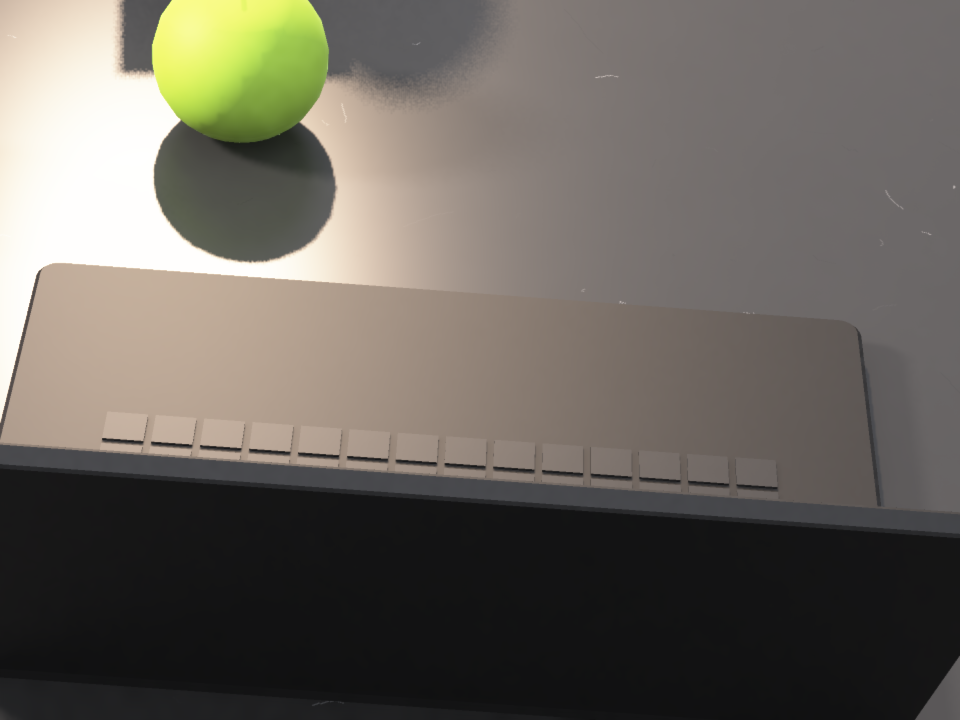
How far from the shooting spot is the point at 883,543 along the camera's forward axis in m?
0.86

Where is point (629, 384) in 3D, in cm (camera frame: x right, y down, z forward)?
(6.0, 1.0, 118.6)

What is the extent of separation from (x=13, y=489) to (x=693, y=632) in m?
0.23

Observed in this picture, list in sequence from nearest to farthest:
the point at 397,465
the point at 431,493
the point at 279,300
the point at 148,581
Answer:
the point at 431,493, the point at 148,581, the point at 397,465, the point at 279,300

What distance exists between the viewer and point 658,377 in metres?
1.19

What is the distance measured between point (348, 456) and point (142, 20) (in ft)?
1.12

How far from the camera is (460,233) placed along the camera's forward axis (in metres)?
1.28

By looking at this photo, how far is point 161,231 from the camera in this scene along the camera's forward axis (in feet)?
4.15

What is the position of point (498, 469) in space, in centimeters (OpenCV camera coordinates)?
(0.7, 4.3, 114.0)

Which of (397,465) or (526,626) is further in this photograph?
(397,465)

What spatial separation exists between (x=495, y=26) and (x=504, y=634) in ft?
1.66

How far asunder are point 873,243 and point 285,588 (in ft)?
1.46

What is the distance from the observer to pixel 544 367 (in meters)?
1.19

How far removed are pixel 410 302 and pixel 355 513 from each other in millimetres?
358

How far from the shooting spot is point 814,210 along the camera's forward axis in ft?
4.30

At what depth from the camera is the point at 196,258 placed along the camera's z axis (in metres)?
1.25

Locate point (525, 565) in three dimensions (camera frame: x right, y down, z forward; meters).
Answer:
(0.014, 0.063, 0.902)

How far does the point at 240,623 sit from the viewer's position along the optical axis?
0.98 m

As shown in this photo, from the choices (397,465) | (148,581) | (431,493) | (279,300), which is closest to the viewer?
(431,493)

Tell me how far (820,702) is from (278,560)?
219 millimetres

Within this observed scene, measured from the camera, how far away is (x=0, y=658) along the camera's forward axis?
103.2cm

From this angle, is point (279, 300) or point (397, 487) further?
point (279, 300)

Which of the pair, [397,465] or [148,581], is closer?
[148,581]
